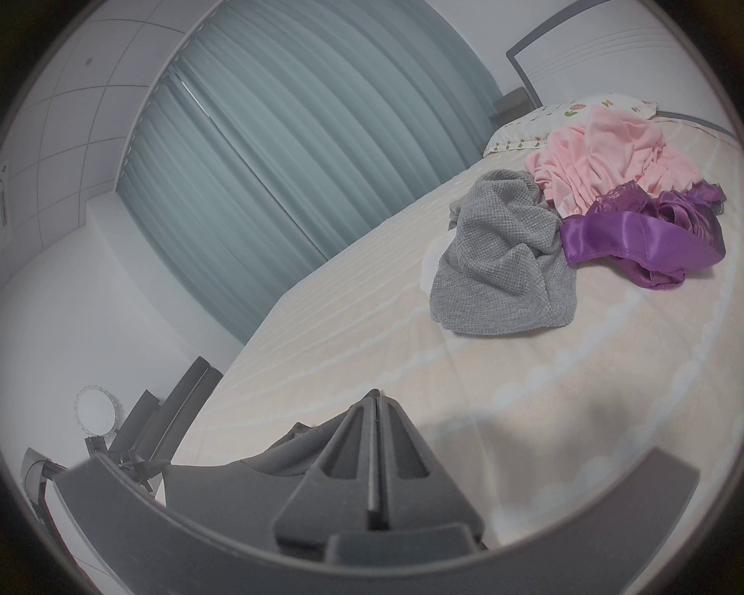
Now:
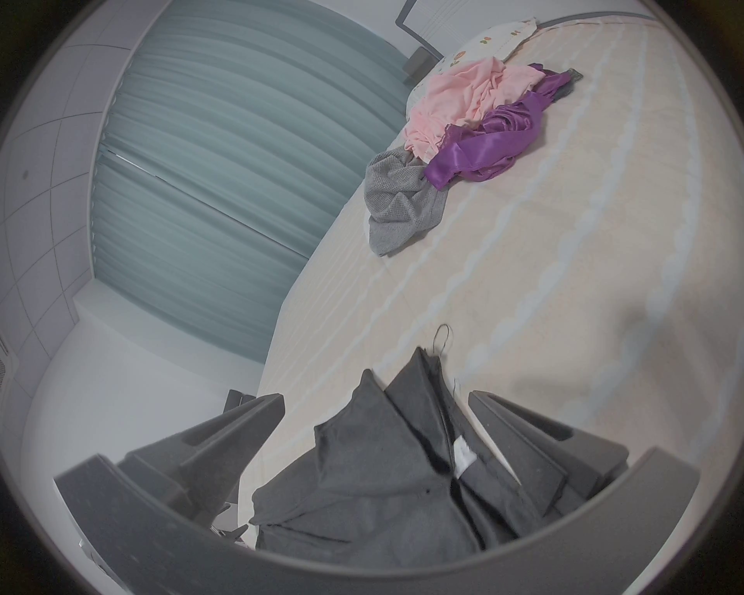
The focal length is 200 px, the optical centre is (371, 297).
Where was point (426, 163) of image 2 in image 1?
[561, 215]
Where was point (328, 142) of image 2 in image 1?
[393, 150]
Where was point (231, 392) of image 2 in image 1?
[200, 359]
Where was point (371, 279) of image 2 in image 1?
[413, 355]
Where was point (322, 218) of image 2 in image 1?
[358, 224]
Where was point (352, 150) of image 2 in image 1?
[415, 167]
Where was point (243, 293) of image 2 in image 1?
[250, 268]
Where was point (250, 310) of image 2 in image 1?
[250, 288]
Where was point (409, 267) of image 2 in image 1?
[501, 382]
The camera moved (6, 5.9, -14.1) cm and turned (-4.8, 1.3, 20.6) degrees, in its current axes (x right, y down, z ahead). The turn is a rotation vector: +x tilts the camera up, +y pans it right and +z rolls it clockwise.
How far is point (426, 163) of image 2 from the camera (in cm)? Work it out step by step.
Match in image 1: (561, 215)
Lens distortion: too large to triangulate
Depth ≈ 29.3 cm
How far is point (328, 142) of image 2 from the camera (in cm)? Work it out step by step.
Match in image 1: (393, 150)
Lens distortion: too large to triangulate
Depth ≈ 115.4 cm
